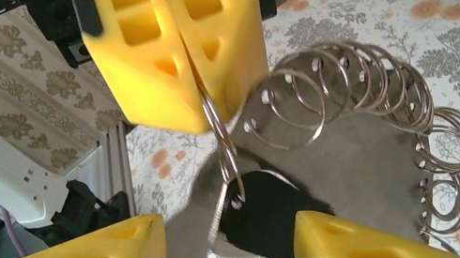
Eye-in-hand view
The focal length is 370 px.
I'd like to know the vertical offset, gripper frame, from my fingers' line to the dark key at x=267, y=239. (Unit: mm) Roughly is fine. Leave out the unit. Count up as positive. -12
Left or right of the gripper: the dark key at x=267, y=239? right
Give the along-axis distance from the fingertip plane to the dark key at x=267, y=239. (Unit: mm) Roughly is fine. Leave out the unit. 8
